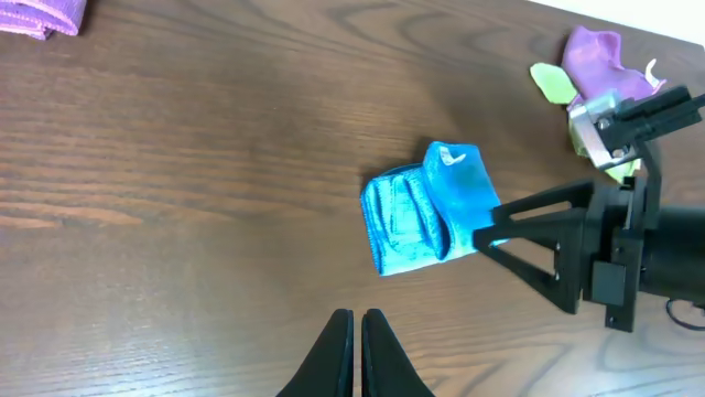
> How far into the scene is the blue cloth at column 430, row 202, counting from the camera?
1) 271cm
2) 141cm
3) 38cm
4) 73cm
3)
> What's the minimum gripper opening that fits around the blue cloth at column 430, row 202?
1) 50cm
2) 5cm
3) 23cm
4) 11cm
4)
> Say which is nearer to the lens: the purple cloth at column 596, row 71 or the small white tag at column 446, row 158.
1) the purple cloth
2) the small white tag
2)
